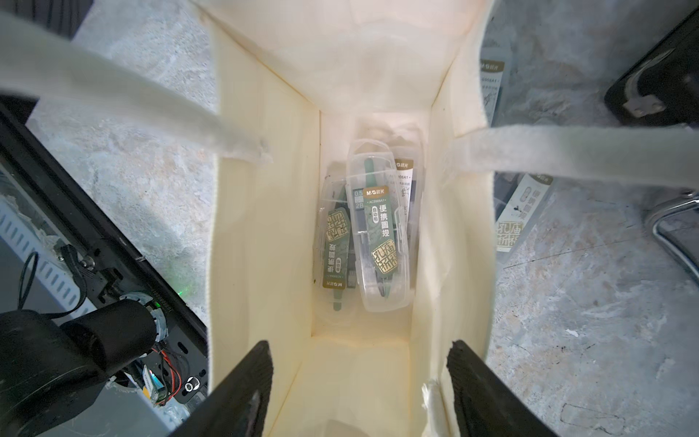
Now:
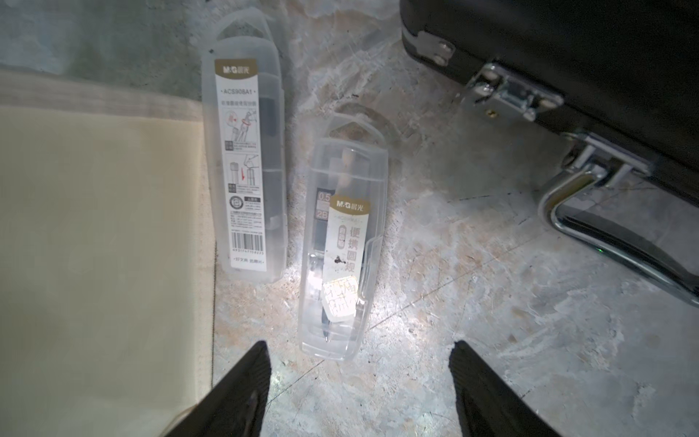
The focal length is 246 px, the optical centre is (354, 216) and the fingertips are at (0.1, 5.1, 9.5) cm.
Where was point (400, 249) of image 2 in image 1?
[544, 219]
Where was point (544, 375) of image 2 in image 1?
[608, 334]
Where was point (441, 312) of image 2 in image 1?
[555, 271]
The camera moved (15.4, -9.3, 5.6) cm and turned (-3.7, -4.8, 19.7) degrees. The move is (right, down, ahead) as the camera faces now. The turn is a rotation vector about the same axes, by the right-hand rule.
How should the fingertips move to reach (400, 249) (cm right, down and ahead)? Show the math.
Same point in image 1: (544, 219)
Lens distortion: small
Without the rotation = (544, 219) rotated by (3.7, 4.8, -19.7) degrees = (567, 130)
Parallax in x = 567 - 400 = 167 px
Pixels from centre = 567 - 354 = 213 px
Depth = (focal length · move right - pixels from centre · move ahead) / parallax = (246 · 15.4 - 213 · 5.6) / 167 = (3788.4 - 1192.8) / 167 = 2595.6 / 167 = 15.5 cm
Right of the camera = (x - centre x) · depth / focal length = (400 - 354) · 15.5 / 246 = 2.9 cm
Down from the camera = (y - centre y) · depth / focal length = (249 - 216) · 15.5 / 246 = 2.1 cm
Offset = (right, down, depth) - fingertips = (2.9, 2.1, 15.5) - (0.1, 5.1, 9.5) = (2.8, -3.0, 6.0) cm
If I closed now, would that point be between the fingertips? no
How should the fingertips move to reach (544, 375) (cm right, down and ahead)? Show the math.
Same point in image 1: (608, 334)
Lens distortion: small
Without the rotation = (608, 334) rotated by (3.7, 4.8, -19.7) degrees = (675, 224)
Parallax in y = 224 - 375 = -151 px
Pixels from centre = 224 - 216 = 8 px
Depth = (focal length · move down - pixels from centre · move ahead) / parallax = (246 · (-9.3) - 8 · 5.6) / (-151) = (-2287.8 - 44.8) / (-151) = -2332.6 / (-151) = 15.4 cm
Right of the camera ≈ 11.9 cm
Down from the camera ≈ 9.3 cm
Offset = (right, down, depth) - fingertips = (11.9, 9.3, 15.4) - (0.1, 5.1, 9.5) = (11.8, 4.2, 5.9) cm
If I closed now, would that point be between the fingertips? no
